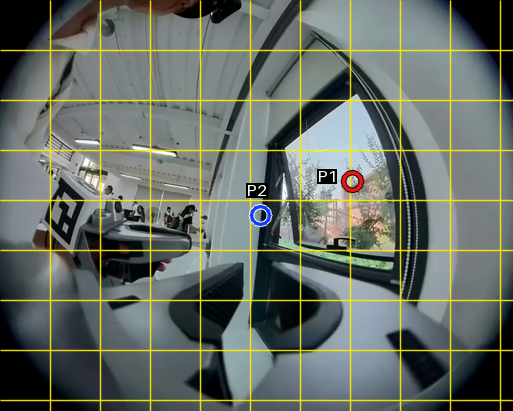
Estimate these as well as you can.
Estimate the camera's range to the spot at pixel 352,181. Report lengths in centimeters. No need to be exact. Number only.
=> 48
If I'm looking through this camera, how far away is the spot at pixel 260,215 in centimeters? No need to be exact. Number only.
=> 80
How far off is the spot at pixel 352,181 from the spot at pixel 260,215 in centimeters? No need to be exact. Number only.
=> 57
